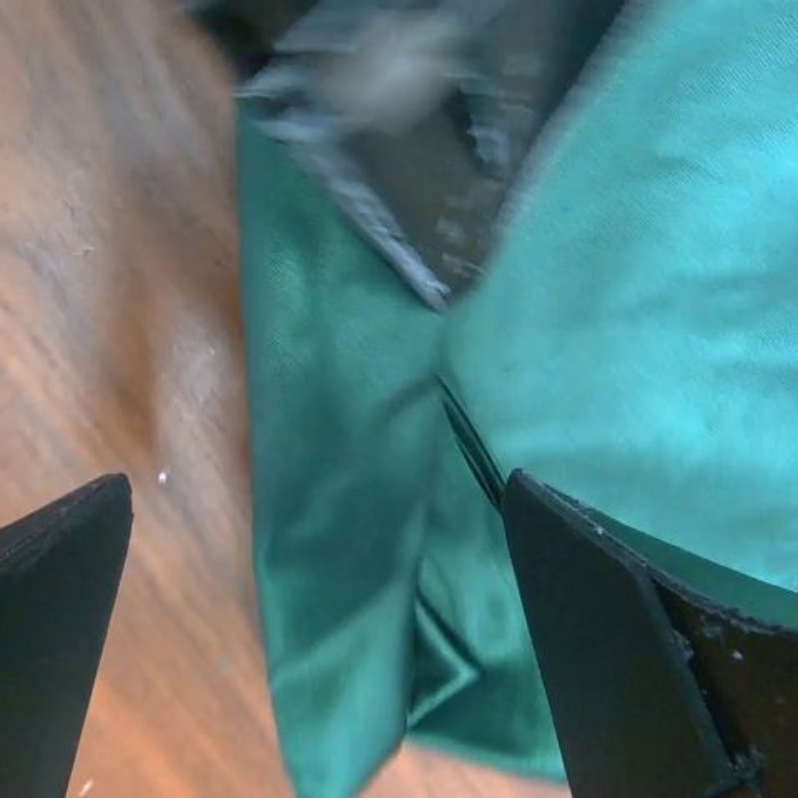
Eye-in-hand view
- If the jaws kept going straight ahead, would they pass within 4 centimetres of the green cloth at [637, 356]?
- nope
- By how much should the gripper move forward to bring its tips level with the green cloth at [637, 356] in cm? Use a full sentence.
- In the gripper's forward direction, the gap from the tips to the green cloth at [637, 356] measures 3.5 centimetres.
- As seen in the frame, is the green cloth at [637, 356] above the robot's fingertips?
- Yep.
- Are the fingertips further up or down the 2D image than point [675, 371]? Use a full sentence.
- In the 2D image, the fingertips appear further down.
